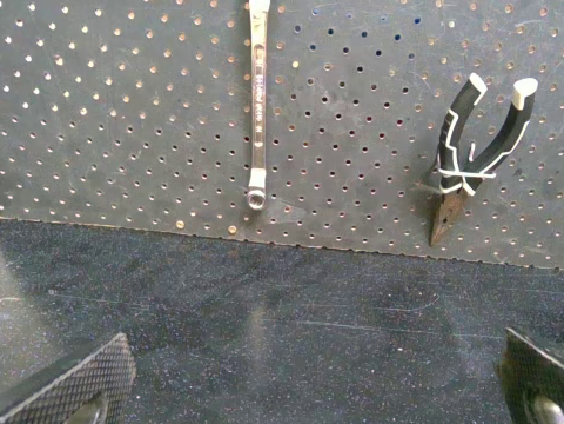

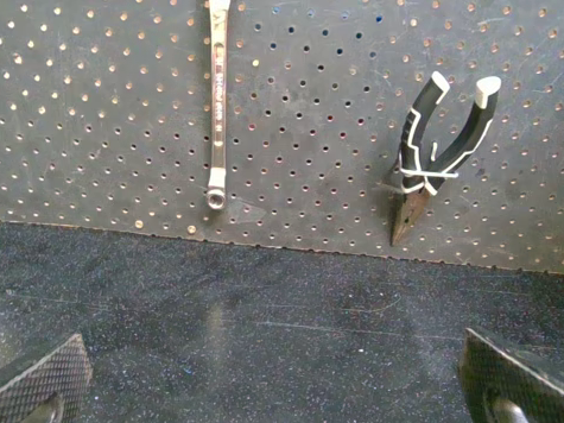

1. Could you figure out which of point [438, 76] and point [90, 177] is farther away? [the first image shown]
Point [90, 177] sits farther back.
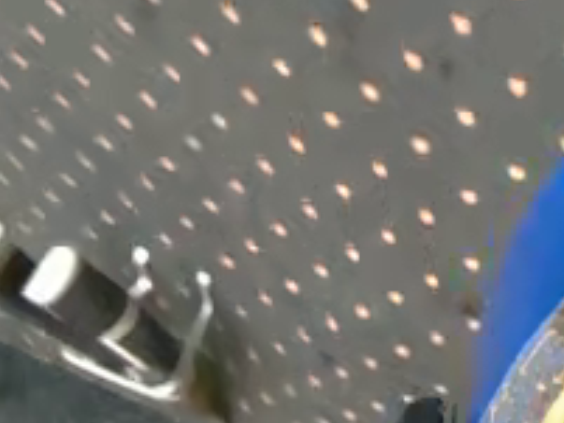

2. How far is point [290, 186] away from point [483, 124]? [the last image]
7.6 cm or so.
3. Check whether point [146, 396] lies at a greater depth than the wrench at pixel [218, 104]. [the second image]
No.
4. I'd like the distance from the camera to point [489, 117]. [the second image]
It's about 27.3 cm away.
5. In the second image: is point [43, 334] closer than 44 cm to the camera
Yes.
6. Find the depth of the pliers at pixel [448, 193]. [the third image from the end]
Looks like 31.2 cm.
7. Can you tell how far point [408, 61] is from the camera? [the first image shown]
29.4 cm from the camera.
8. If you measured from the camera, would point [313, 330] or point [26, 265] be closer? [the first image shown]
Point [313, 330].
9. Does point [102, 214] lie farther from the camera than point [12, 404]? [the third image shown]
No.
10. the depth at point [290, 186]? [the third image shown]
27.7 cm from the camera.
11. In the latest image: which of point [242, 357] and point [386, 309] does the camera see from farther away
Looks like point [242, 357].
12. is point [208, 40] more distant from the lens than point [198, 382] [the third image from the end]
Yes.
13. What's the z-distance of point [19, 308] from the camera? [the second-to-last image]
That's 28.4 cm.
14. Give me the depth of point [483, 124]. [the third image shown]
Estimated at 21.7 cm.
